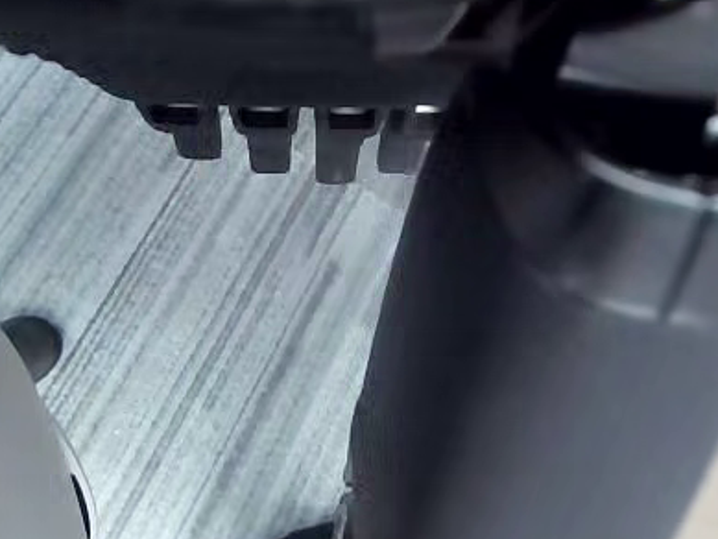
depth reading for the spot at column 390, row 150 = 0.12 metres.
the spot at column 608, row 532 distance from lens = 0.05 metres.
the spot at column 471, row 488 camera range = 0.05 metres.
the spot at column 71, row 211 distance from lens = 0.53 metres.
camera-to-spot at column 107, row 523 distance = 0.52 metres.
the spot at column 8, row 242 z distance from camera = 0.51 metres.
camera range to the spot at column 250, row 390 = 0.58 metres.
